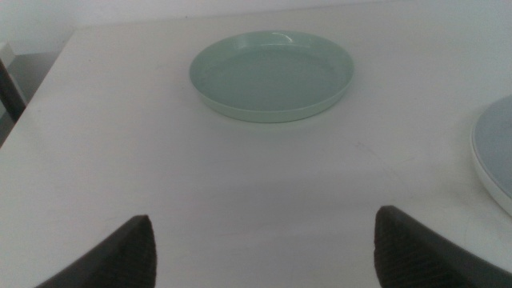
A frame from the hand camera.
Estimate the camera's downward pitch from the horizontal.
~40°
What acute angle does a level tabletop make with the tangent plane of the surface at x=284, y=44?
~35°
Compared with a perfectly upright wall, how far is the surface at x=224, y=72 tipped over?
~89°
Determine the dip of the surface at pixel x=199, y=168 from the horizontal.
~0°
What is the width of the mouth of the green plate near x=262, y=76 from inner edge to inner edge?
~18 cm
